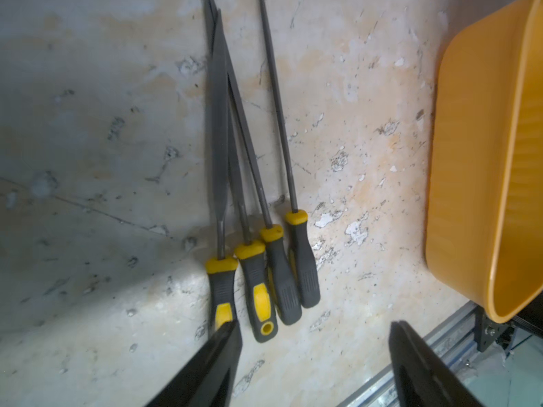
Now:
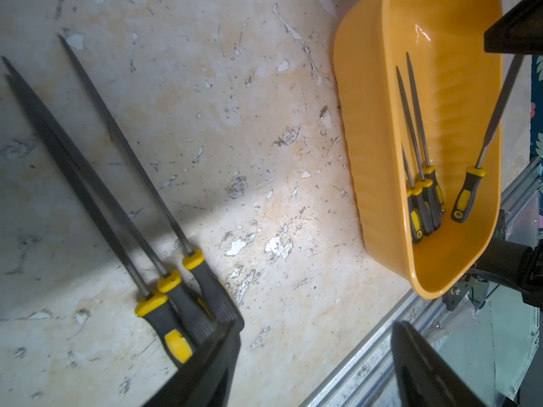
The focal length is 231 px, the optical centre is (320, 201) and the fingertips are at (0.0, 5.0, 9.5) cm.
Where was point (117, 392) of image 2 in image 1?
[193, 333]
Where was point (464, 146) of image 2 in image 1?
[526, 182]
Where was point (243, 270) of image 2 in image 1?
[323, 245]
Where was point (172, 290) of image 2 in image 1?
[275, 241]
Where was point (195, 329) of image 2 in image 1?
[282, 289]
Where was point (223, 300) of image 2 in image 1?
[311, 267]
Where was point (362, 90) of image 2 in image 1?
[473, 98]
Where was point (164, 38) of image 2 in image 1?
[321, 6]
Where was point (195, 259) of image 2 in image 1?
[299, 217]
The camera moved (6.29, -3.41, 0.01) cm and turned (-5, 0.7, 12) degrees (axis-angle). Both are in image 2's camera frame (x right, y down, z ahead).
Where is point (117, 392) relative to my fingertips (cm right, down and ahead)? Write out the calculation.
Same point in image 1: (193, 333)
Lens distortion: small
Without the rotation = (193, 333) rotated by (5, -0.7, -12) degrees = (223, 331)
Shift in x = 223 − 117 = 106 px
Pixels from centre = 223 − 320 = -97 px
Depth = (focal length × move right − pixels from centre × move ahead) / shift = (231 × 6.29 − (-97) × 0.01) / 106 = (1452.99 − (-0.97)) / 106 = 1453.96 / 106 = 13.7 cm
Right of the camera ≈ -12.1 cm
Down from the camera ≈ 10.7 cm
From the fingertips = (right, down, depth) − fingertips = (-12.1, 10.7, 13.7) − (0.0, 5.0, 9.5) = (-12.1, 5.7, 4.2) cm
If I closed now, would that point be between the fingertips? no
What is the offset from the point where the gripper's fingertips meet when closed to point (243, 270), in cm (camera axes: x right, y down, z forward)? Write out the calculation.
Same point in image 1: (323, 245)
Lens distortion: small
Without the rotation = (323, 245) rotated by (5, -0.7, -12) degrees = (327, 223)
Shift in x = 327 − 243 = 84 px
Pixels from centre = 327 − 320 = 7 px
Depth = (focal length × move right − pixels from centre × move ahead) / shift = (231 × 6.29 − 7 × 0.01) / 84 = (1452.99 − 0.07) / 84 = 1452.92 / 84 = 17.3 cm
Right of the camera ≈ -5.8 cm
Down from the camera ≈ 4.8 cm
From the fingertips = (right, down, depth) − fingertips = (-5.8, 4.8, 17.3) − (0.0, 5.0, 9.5) = (-5.8, -0.2, 7.8) cm
If I closed now, would that point be between the fingertips? no
